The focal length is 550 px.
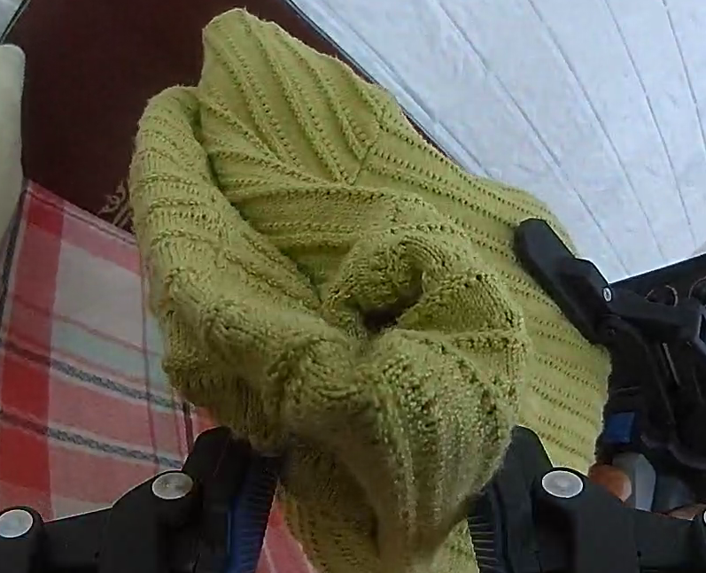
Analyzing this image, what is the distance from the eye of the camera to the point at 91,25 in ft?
1.056

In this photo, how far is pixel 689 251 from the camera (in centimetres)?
89.7

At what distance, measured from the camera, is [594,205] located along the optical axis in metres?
0.691

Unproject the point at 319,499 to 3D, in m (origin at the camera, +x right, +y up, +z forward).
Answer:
(-0.006, -0.040, 0.096)

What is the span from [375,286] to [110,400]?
0.950 ft

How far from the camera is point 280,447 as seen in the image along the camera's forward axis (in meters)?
0.091

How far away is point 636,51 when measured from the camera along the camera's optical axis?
525 mm

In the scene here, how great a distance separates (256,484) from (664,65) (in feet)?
2.232

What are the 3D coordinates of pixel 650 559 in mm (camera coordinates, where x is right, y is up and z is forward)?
(44, -42, 66)

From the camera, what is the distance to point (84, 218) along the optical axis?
0.417m

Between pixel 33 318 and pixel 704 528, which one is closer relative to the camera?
pixel 704 528

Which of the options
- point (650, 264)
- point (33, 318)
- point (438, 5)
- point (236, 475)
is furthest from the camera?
point (650, 264)

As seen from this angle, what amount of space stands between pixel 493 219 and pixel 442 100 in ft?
1.286

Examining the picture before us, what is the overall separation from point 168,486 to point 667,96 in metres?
0.723

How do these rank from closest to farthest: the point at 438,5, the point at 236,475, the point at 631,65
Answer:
the point at 236,475, the point at 438,5, the point at 631,65

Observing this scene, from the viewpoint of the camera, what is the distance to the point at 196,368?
9.2 centimetres

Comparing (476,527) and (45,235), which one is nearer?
(476,527)

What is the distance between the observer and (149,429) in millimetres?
336

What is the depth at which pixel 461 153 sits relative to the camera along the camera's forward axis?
55.3cm

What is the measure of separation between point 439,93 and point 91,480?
0.433 meters

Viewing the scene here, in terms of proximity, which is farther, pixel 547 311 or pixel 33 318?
pixel 33 318

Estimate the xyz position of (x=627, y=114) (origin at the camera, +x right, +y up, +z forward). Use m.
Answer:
(0.340, 0.207, 0.591)
